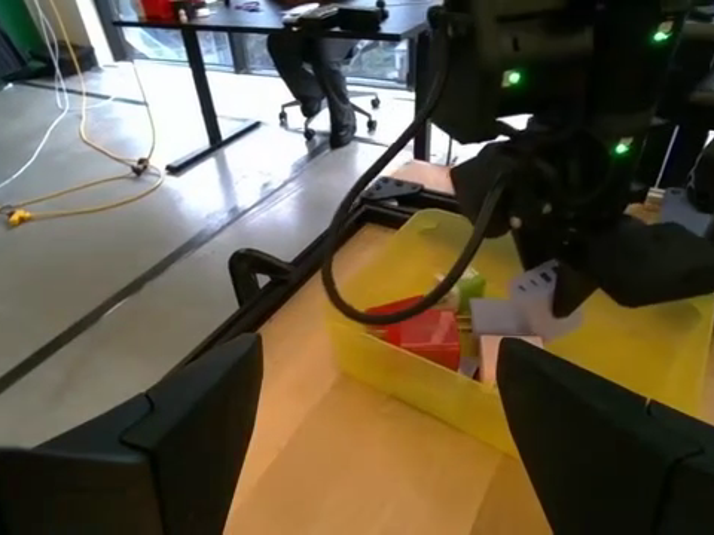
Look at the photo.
Prompt: Which is the closer of the two, the yellow tray at x=426, y=364 or the surface at x=191, y=220? Reply in plain English.
Response: The yellow tray at x=426, y=364 and the surface at x=191, y=220 differ in depth, and the closer of them is the yellow tray at x=426, y=364.

Prompt: How far is the surface at x=307, y=294 from where the picture was taken? Reply in plain English.
Response: In this image, the depth of the surface at x=307, y=294 is roughly 19.5 inches.

Prompt: Please compare the surface at x=455, y=46 and the surface at x=2, y=393 and say which is nearer to the camera. Reply in plain English.
Response: Between the surface at x=455, y=46 and the surface at x=2, y=393, the one that comes first in depth is the surface at x=455, y=46.

Prompt: Which object has the greater depth, the surface at x=487, y=361 or the surface at x=304, y=327? Reply in plain English.
Response: Looking at the surface at x=487, y=361 and the surface at x=304, y=327, the one further back is the surface at x=304, y=327.

Prompt: Given 200 inches, is the surface at x=164, y=186 nearer the camera than that?
Response: yes

Prompt: what is distance between the yellow tray at x=426, y=364 and the surface at x=307, y=294
Reply in plain English.
Response: The distance of the yellow tray at x=426, y=364 from the surface at x=307, y=294 is about 7.5 inches.

Prompt: The surface at x=304, y=327 from the surface at x=487, y=361, distance? Reply in plain English.
Response: The direct distance between the surface at x=304, y=327 and the surface at x=487, y=361 works out to 7.1 inches.

Prompt: What distance separates the surface at x=191, y=220 from the surface at x=164, y=186? Reply in plain English.
Response: The distance from the surface at x=191, y=220 to the surface at x=164, y=186 is 17.3 inches.

